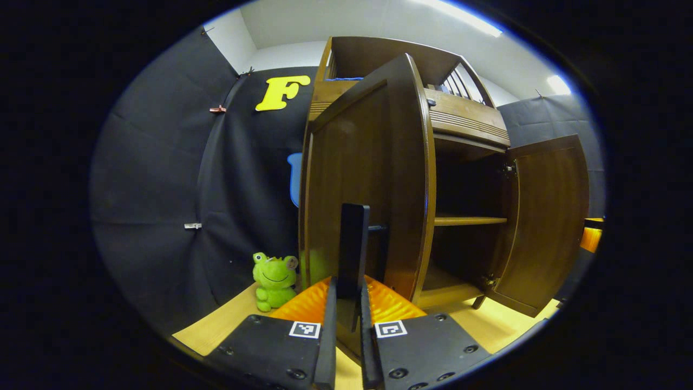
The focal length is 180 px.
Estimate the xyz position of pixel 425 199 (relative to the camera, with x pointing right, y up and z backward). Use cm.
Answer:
(5.8, -0.2, -11.4)

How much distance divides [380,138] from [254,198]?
30.70 inches

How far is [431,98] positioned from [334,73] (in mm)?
530

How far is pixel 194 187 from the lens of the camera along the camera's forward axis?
63.6cm

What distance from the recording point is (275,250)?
2.625ft

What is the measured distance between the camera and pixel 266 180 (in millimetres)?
789

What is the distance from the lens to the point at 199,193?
66.7 cm

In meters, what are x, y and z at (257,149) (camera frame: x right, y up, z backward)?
(-0.443, 0.280, -0.789)

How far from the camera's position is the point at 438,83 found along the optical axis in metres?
0.669

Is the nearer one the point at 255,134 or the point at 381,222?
the point at 381,222

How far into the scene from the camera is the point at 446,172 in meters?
0.652

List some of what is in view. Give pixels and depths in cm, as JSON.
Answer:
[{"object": "flat dark handle", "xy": [353, 252], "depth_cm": 11.3}, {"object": "bright green plush frog", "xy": [274, 279], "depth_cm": 43.5}]

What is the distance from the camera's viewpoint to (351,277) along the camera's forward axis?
0.365 feet

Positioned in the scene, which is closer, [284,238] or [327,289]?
[327,289]

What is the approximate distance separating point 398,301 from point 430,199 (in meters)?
0.082

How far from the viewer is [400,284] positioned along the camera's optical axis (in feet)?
0.402

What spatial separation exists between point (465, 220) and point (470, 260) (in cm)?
31.8

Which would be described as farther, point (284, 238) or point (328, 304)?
point (284, 238)
